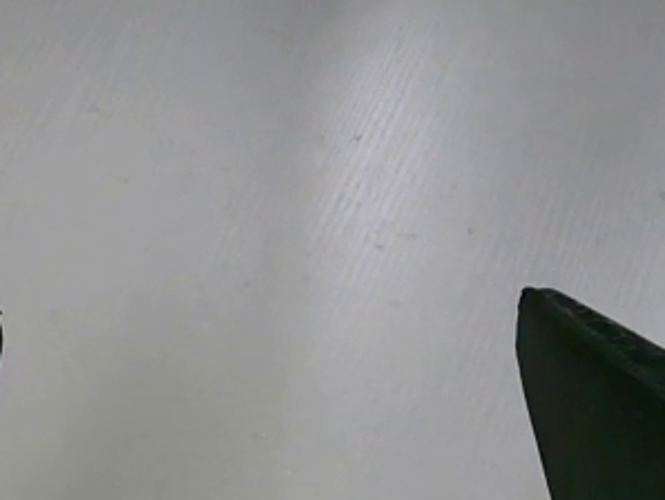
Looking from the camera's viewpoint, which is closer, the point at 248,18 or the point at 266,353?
the point at 266,353

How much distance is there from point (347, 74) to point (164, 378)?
15.8cm

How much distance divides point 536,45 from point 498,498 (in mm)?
197

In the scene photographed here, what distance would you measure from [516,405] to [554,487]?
9.27 inches

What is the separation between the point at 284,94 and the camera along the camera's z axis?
15.58 inches

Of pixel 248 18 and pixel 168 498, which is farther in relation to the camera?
pixel 248 18

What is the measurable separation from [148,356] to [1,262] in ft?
0.267

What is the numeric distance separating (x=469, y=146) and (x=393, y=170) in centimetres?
3.5

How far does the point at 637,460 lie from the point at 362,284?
0.275m

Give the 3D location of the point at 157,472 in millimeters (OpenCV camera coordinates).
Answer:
(-74, 93, 366)

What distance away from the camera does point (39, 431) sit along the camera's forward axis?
371 mm

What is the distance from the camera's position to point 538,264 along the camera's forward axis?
0.376 meters

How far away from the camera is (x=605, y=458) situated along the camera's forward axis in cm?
11.4

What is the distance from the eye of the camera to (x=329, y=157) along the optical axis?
38.9cm

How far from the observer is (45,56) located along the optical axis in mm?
405

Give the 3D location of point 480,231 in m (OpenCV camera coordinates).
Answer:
(0.063, -0.008, 0.379)

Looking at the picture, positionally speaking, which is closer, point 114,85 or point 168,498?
point 168,498

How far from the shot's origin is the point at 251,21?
1.324ft

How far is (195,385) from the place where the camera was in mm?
372

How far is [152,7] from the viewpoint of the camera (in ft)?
1.336

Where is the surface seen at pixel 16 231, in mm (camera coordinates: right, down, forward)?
(-144, -9, 389)
